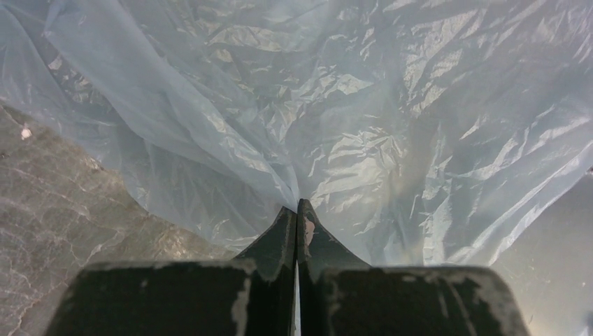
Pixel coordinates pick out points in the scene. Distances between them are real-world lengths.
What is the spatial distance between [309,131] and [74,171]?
129mm

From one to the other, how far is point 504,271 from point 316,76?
326 mm

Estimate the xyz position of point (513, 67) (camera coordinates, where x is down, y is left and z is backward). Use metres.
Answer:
(-0.084, -0.175, -0.247)

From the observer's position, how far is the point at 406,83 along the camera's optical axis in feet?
0.710

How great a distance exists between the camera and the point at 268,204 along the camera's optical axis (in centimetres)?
19.1

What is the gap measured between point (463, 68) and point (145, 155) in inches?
9.07

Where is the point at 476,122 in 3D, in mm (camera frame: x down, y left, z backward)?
(-38, -144, -247)

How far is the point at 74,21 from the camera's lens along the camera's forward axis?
13.5 cm

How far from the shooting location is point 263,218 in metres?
0.191

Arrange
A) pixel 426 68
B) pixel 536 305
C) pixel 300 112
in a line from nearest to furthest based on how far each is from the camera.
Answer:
pixel 300 112 → pixel 426 68 → pixel 536 305

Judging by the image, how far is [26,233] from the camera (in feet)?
0.472

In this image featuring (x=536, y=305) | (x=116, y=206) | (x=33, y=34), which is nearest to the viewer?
(x=33, y=34)

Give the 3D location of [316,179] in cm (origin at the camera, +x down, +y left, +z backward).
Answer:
(0.7, -1.0, -20.6)

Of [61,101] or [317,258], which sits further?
[61,101]

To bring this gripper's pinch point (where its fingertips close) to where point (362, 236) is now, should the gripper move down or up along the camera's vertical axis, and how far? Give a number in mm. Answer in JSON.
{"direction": "down", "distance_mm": 33}

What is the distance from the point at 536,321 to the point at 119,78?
0.557m

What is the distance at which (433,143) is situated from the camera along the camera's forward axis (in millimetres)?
241

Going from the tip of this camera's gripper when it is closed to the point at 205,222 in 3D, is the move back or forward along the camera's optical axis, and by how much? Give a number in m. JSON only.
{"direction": "forward", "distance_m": 0.031}

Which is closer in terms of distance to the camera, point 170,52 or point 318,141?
point 170,52

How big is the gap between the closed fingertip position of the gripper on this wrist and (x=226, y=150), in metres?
0.053

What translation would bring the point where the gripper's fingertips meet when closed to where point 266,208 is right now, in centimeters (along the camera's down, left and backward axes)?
(0.7, 2.0, -4.1)

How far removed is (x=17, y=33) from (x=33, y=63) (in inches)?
0.48

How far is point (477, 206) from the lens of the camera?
0.865 feet

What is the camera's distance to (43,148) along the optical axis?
0.139m

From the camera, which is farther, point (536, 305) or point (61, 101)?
point (536, 305)

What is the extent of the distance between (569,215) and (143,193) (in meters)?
0.485

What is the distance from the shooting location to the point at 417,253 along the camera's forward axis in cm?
25.5
